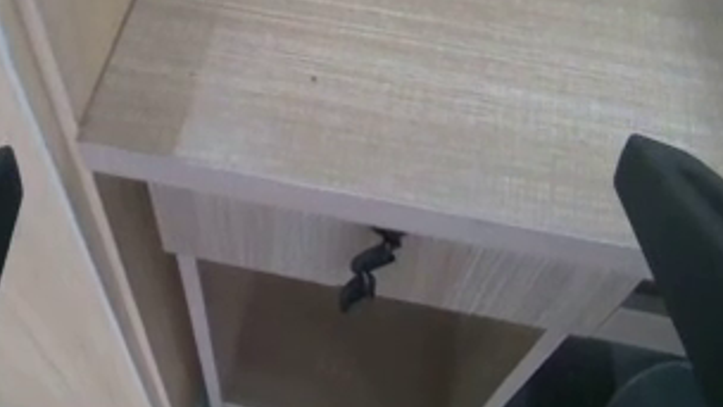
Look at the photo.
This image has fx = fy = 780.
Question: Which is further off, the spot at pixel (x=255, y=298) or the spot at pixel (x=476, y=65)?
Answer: the spot at pixel (x=255, y=298)

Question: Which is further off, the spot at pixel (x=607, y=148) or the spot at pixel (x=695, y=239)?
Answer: the spot at pixel (x=607, y=148)

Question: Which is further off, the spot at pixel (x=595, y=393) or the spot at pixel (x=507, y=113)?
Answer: the spot at pixel (x=595, y=393)

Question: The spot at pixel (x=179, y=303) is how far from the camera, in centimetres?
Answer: about 73.0 centimetres

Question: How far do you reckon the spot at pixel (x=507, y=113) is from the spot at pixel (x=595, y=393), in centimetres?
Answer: about 79.2 centimetres

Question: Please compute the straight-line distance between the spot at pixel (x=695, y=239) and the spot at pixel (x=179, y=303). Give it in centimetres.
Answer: about 65.9 centimetres

